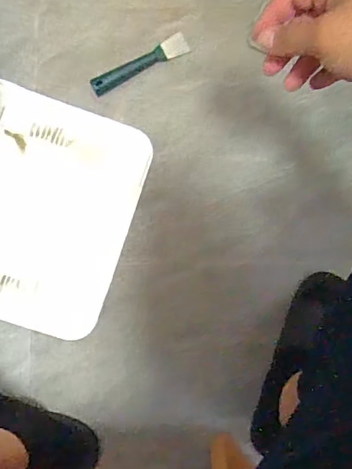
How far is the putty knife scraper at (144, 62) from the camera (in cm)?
75.1
